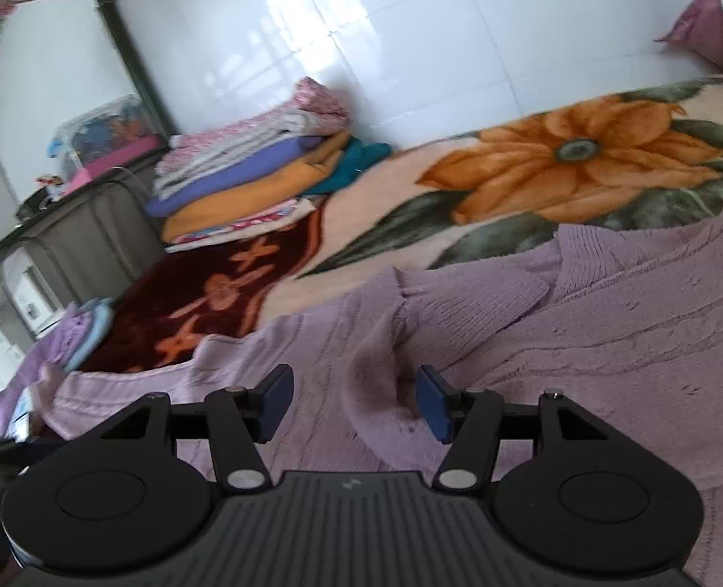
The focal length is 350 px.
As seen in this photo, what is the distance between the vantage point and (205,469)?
8.21 inches

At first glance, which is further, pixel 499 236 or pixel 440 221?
pixel 440 221

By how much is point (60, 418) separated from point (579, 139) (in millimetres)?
864

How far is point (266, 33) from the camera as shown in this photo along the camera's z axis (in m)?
0.69

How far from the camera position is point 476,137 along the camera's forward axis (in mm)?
598

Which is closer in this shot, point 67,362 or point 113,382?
point 113,382

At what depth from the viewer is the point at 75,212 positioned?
0.63m

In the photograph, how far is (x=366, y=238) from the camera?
0.51m

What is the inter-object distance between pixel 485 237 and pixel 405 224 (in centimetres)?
18.0

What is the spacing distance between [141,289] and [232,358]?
443 mm

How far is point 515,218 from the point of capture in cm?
34.9

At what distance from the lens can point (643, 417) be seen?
0.12m

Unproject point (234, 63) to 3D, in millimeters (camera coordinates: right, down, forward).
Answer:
(-328, -601, 752)

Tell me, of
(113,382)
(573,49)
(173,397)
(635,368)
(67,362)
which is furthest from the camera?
(573,49)

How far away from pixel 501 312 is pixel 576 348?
6.1 cm

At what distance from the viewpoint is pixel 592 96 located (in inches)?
24.17

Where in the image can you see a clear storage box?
(109, 132)

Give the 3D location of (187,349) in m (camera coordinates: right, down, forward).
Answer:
(-0.230, 0.075, 0.434)
